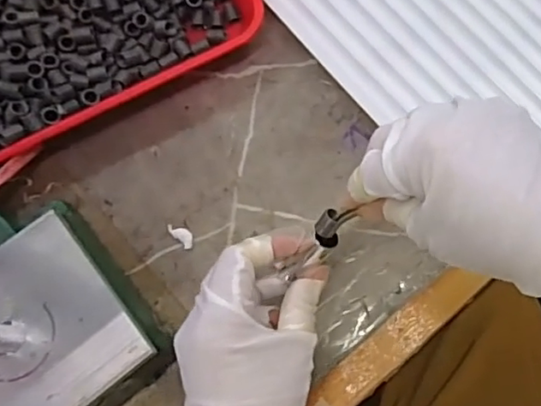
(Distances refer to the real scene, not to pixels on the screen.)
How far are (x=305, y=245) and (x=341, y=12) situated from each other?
222mm

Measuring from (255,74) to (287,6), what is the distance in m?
0.061

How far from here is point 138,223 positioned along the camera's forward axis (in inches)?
18.38

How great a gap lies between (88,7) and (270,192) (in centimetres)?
20.5

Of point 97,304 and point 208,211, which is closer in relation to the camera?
point 97,304

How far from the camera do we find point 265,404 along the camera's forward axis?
314 millimetres

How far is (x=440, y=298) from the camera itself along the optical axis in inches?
15.14

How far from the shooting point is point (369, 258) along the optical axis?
1.384 feet

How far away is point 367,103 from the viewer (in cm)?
43.3

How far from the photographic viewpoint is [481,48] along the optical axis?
0.429 meters

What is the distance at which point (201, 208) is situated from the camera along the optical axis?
46.1 centimetres

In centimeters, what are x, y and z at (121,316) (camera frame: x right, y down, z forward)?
(-8.6, 6.9, 39.1)

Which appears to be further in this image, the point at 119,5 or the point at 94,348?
the point at 119,5

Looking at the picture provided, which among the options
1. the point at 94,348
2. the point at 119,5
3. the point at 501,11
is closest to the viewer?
the point at 94,348

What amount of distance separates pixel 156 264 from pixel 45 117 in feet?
0.443

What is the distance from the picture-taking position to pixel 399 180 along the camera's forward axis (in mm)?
260

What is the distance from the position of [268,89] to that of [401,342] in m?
0.227

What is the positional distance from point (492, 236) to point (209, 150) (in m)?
0.278

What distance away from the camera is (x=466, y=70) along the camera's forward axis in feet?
1.399

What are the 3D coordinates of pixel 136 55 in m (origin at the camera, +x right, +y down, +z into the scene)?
(-0.099, -0.117, 0.487)

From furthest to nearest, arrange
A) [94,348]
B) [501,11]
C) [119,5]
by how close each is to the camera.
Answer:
[119,5] > [501,11] > [94,348]

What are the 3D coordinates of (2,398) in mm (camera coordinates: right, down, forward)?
(-150, 114, 392)

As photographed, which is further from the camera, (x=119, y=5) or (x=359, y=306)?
(x=119, y=5)
